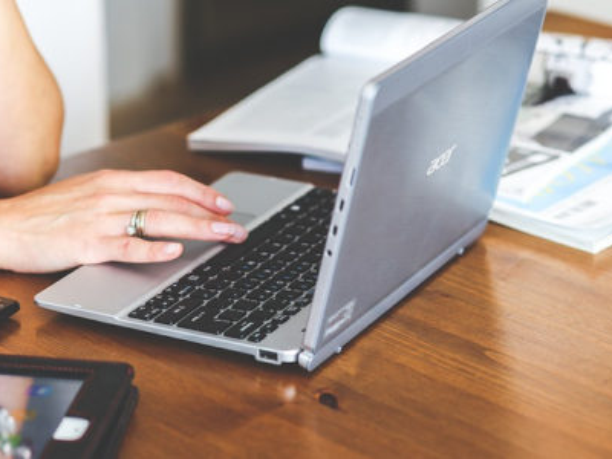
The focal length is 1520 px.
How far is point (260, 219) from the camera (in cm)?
94.7
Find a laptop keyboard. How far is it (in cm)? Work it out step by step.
Location: (251, 277)
Opposite edges: (166, 325), (335, 195)
Apparent size = √((335 - 166)² + (325 - 195)²) = 213 px
Real size ≈ 12.1 cm
Depth = focal length × real size / apparent size = 1520 × 12.1 / 213 = 86.3 cm
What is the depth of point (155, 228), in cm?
89.7
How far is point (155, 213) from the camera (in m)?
0.90
